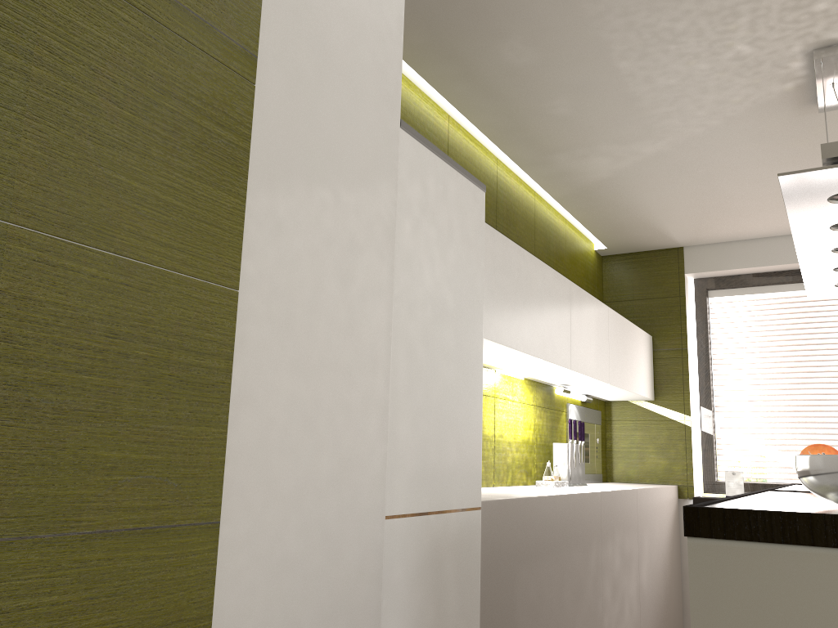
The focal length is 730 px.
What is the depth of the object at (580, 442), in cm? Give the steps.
Edge pixels: (581, 421), (580, 463)
Physical size ≈ 23.4 cm
Size in the image = √((581 - 580)² + (463 - 421)²) = 42 px
Depth = focal length · physical size / size in the image = 730 · 23.4 / 42 = 406.7 cm
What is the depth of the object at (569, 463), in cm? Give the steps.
Edge pixels: (574, 441), (574, 485)
Physical size ≈ 23.8 cm
Size in the image = 485 - 441 = 44 px
Depth = focal length · physical size / size in the image = 730 · 23.8 / 44 = 394.9 cm
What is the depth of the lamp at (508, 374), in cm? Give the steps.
Edge pixels: (496, 371), (523, 377)
Physical size ≈ 13.7 cm
Size in the image = √((523 - 496)² + (377 - 371)²) = 28 px
Depth = focal length · physical size / size in the image = 730 · 13.7 / 28 = 357.2 cm
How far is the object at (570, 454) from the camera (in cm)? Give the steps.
Edge pixels: (570, 419), (571, 482)
Physical size ≈ 33.6 cm
Size in the image = √((571 - 570)² + (482 - 419)²) = 63 px
Depth = focal length · physical size / size in the image = 730 · 33.6 / 63 = 389.3 cm
